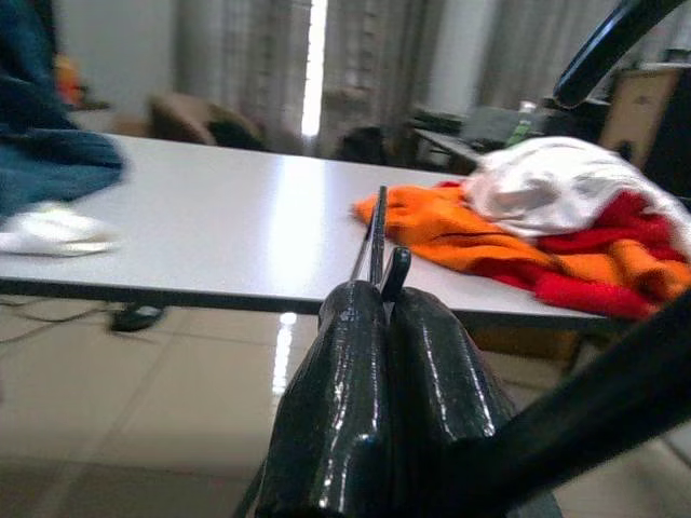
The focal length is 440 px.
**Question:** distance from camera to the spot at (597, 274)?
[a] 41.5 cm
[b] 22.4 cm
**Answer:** [a] 41.5 cm

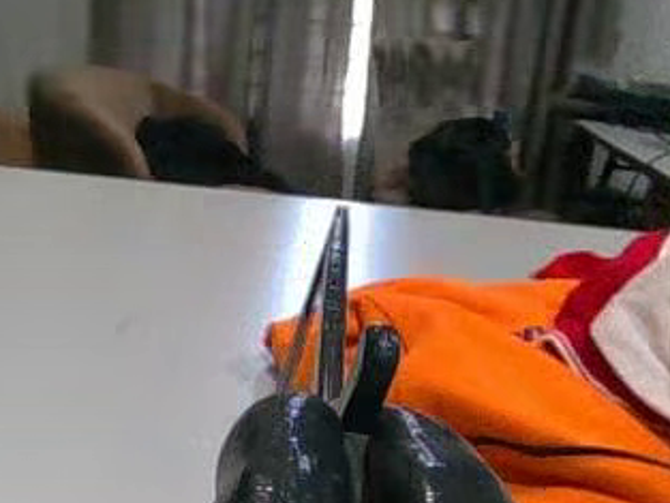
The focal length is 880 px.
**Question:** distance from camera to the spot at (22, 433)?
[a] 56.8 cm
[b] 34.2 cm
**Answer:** [b] 34.2 cm

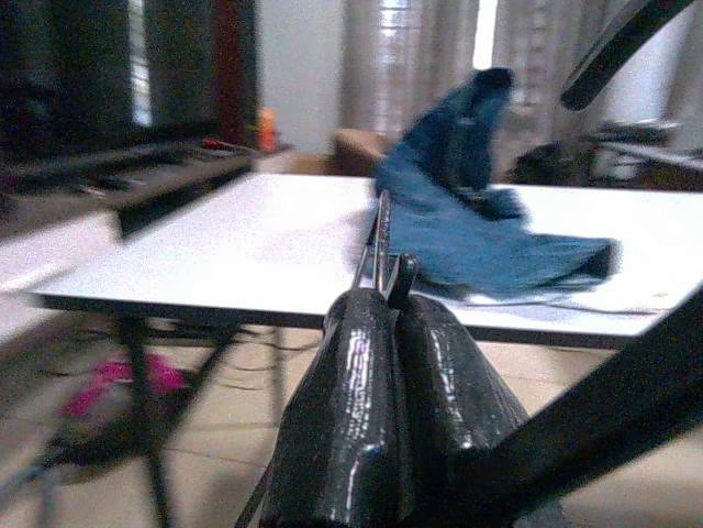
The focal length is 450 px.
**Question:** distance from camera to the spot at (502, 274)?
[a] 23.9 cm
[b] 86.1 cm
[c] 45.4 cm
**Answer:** [c] 45.4 cm

